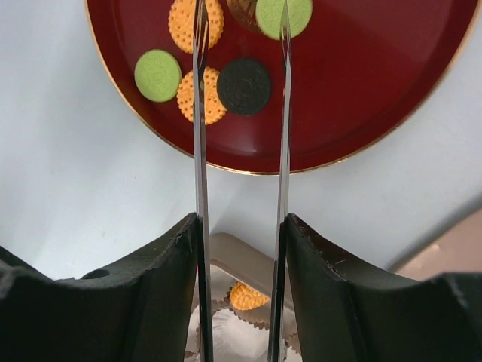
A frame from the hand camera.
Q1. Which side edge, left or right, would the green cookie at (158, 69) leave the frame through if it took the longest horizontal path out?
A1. right

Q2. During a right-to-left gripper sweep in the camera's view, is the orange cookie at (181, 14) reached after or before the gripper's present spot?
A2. after

